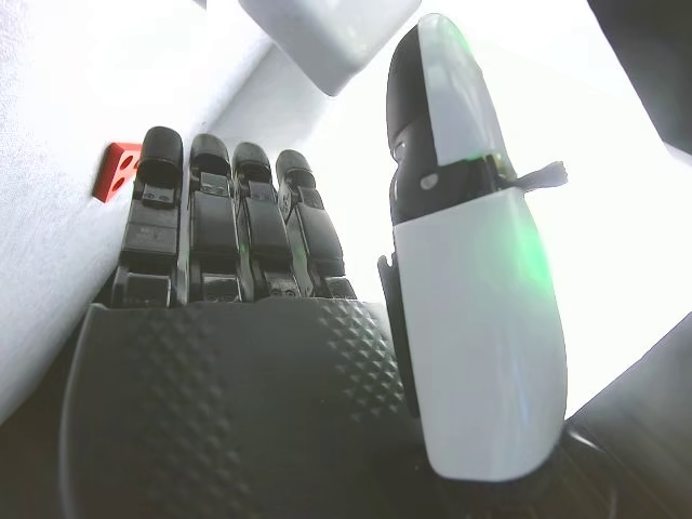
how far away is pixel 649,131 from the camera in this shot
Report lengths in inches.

Roughly 19.9 in

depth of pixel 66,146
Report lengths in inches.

Roughly 7.3 in

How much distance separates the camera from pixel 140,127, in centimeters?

Roughly 25.3 cm

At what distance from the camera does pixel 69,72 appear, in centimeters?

Roughly 15.0 cm

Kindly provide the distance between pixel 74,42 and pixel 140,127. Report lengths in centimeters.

Roughly 12.1 cm

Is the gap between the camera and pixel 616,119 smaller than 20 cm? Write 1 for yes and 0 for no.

0

